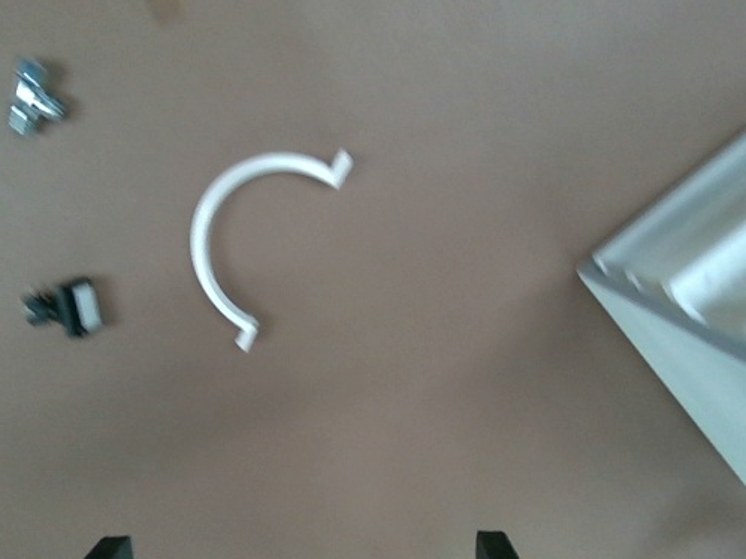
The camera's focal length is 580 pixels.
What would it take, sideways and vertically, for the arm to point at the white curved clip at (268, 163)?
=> left: 5.5 cm and up: 17.2 cm
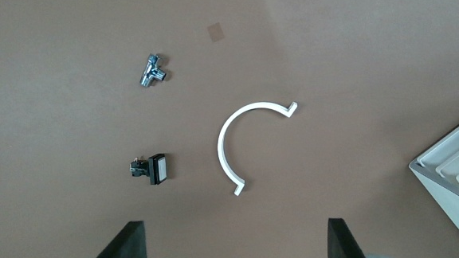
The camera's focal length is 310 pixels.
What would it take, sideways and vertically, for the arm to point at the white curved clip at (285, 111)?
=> right: 5.9 cm and up: 2.4 cm
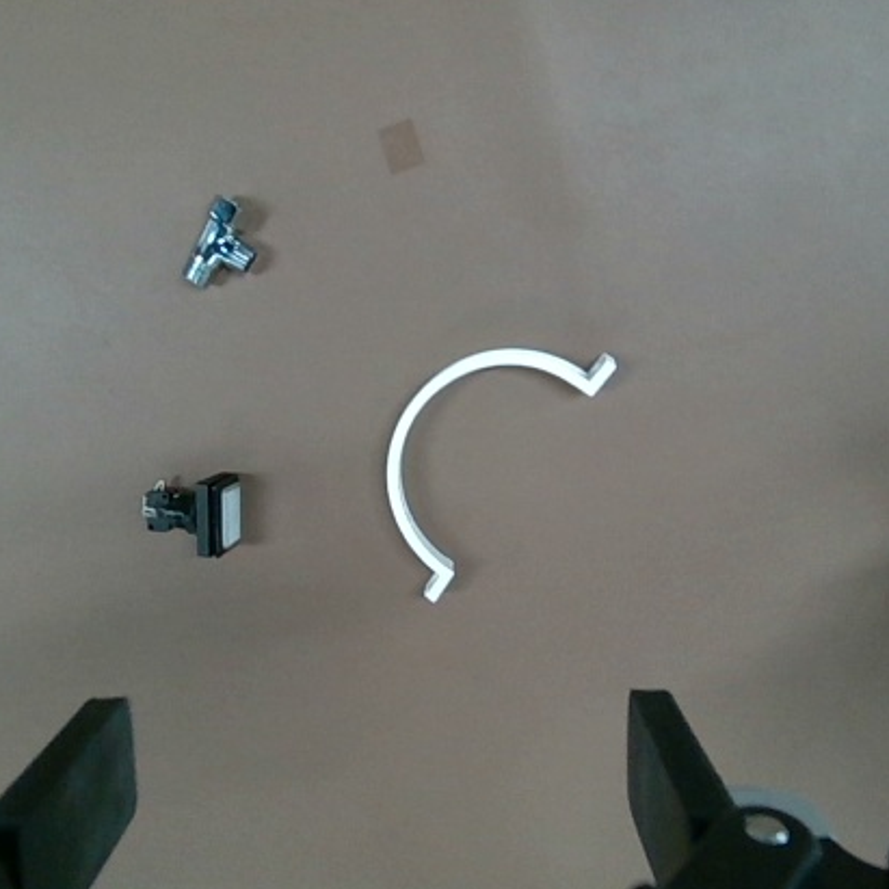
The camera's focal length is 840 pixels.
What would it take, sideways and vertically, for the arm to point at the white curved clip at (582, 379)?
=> right: 10.1 cm and up: 3.9 cm
